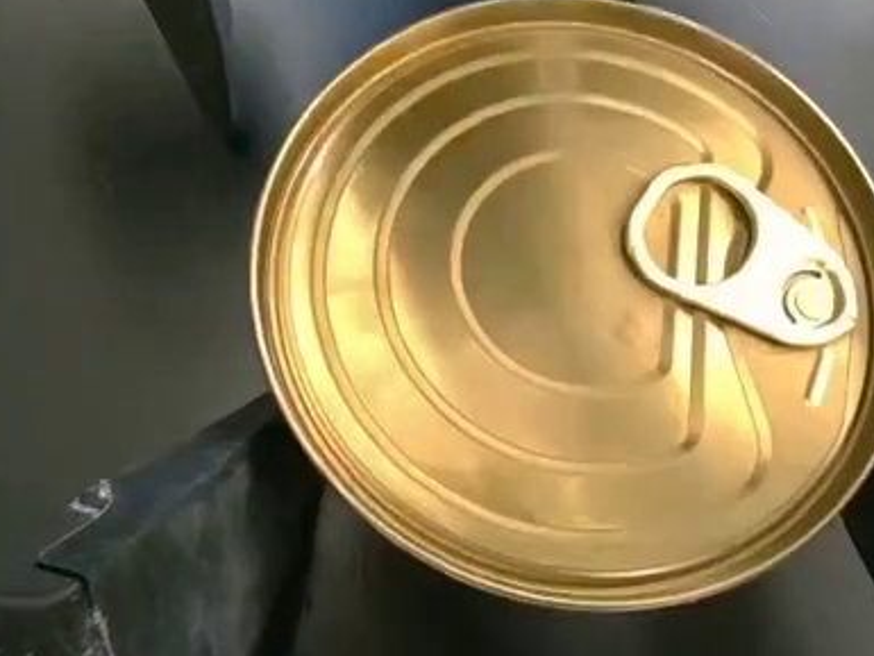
Q: Before I do anything, I need to know how wide the tin at pixel (580, 275) is. Reply in plain English.
A: To fit around the tin at pixel (580, 275), the fingers should spread 0.076 m.
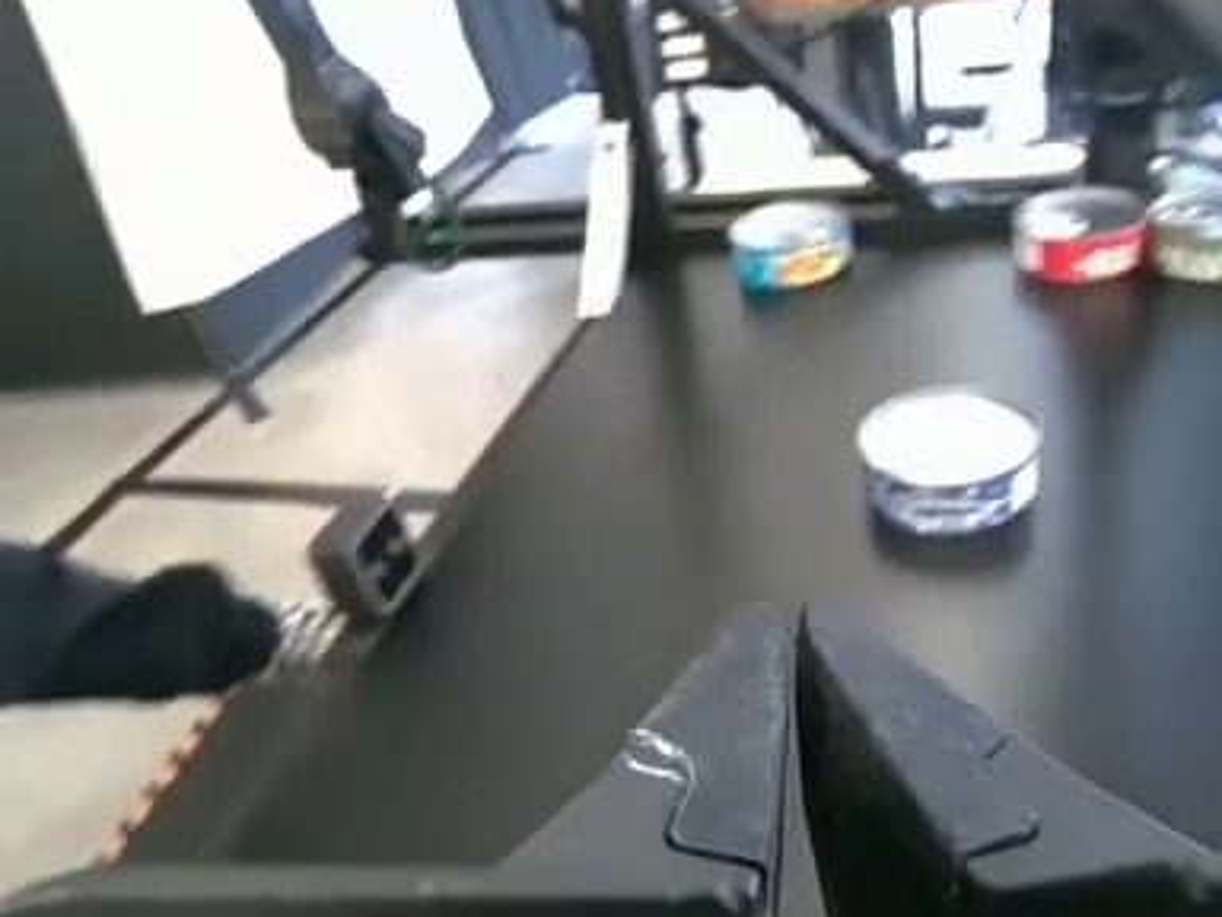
Q: Before I do anything, I need to know how wide the blue-labelled tin at pixel (793, 234) is. Reply in plain English.
A: To fit around the blue-labelled tin at pixel (793, 234), the fingers should spread 0.083 m.
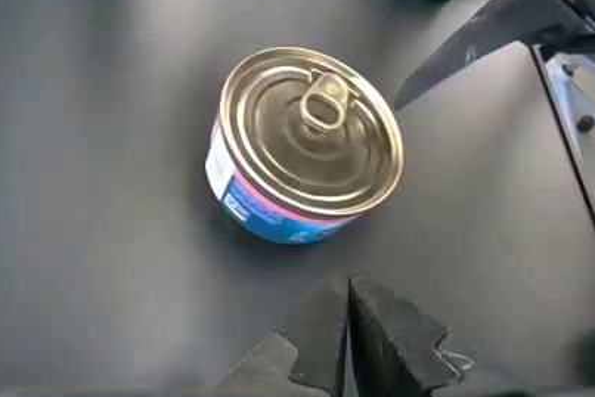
Q: Before I do anything, I need to know how wide the round can at pixel (304, 163) is. Reply in plain English.
A: To fit around the round can at pixel (304, 163), the fingers should spread 0.082 m.
